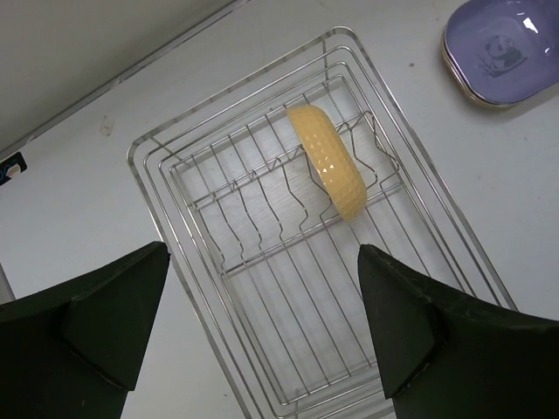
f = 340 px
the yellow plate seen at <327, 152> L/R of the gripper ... Right
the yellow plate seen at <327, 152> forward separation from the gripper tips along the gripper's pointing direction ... 18 centimetres
